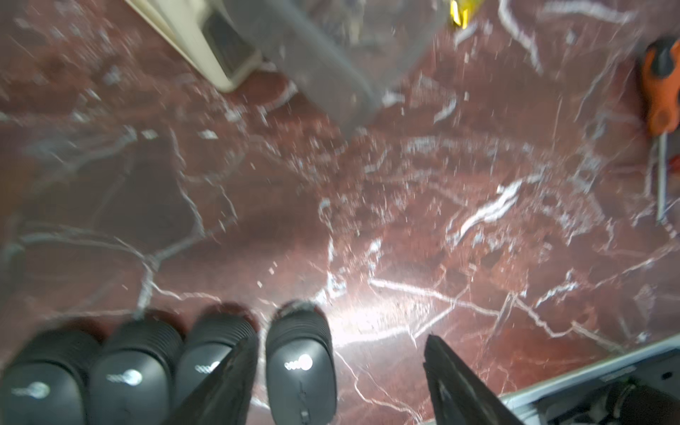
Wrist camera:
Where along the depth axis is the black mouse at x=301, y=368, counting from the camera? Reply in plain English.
Judging by eye, the black mouse at x=301, y=368 is 7.6 in from the camera.
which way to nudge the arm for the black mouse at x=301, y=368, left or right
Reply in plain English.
The black mouse at x=301, y=368 lies to the gripper's left.
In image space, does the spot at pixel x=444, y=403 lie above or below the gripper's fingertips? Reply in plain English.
The spot at pixel x=444, y=403 appears below the gripper's fingertips in the image.
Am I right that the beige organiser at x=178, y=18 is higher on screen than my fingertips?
Yes.
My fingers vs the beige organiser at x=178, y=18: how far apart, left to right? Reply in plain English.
The left/right displacement of the beige organiser at x=178, y=18 relative to the tool tip is 3.8 in left.
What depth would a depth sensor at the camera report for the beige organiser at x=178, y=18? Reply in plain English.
Judging by eye, the beige organiser at x=178, y=18 is 5.6 in from the camera.
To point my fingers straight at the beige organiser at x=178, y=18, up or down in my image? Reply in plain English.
Seen from the hand camera, aiming at the beige organiser at x=178, y=18 calls for a shift up.
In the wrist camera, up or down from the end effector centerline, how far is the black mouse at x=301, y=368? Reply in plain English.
To line the gripper up with the black mouse at x=301, y=368 in its own frame, it must move 4.1 in down.
